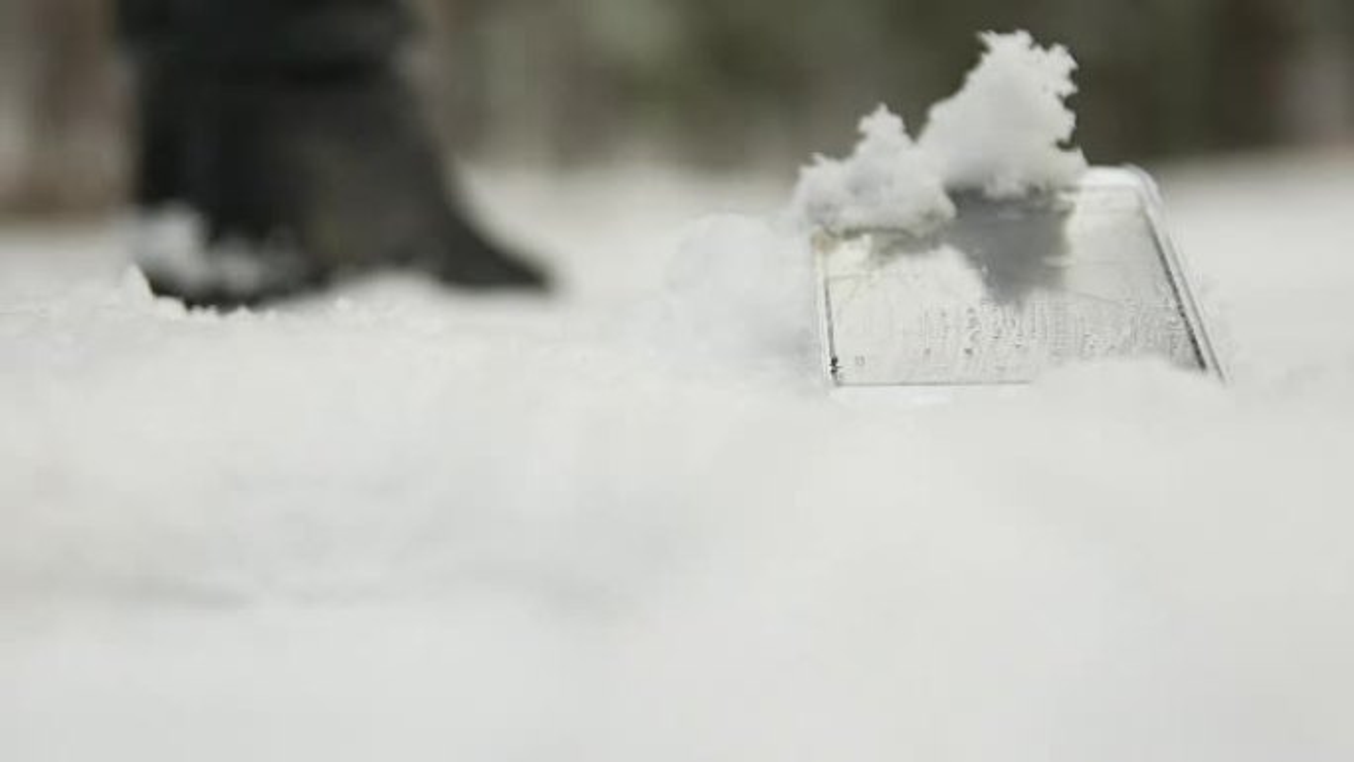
So how far away from us is the wet phone surface located at <1010, 291> in this picture (centimeters)?
48.9
